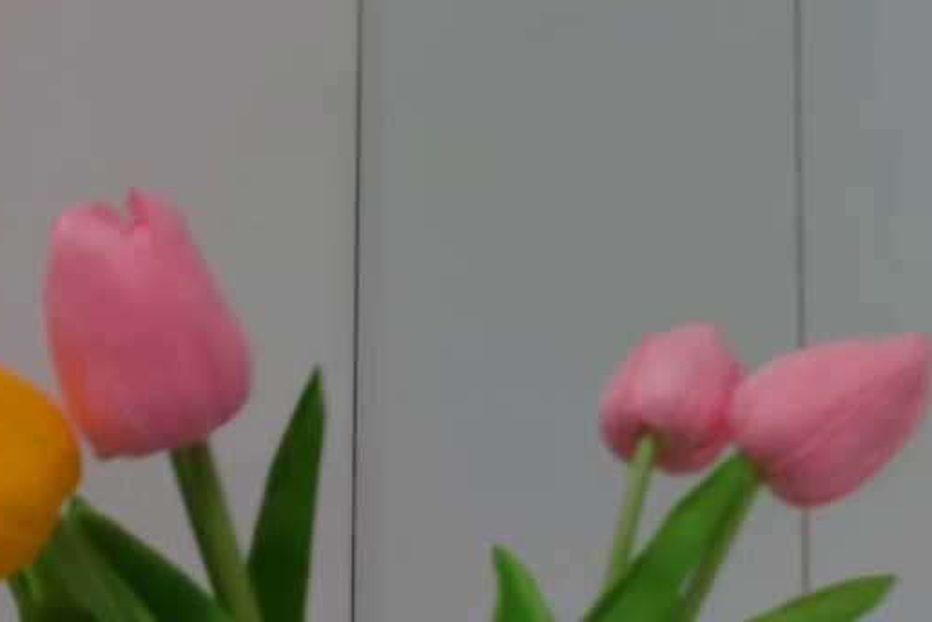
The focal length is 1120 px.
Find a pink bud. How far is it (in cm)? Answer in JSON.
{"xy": [673, 387], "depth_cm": 27.6}
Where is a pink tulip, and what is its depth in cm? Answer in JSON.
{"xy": [822, 417], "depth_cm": 25.0}
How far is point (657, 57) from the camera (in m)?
0.637
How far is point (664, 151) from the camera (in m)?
0.625
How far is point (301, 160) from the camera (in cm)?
81.6
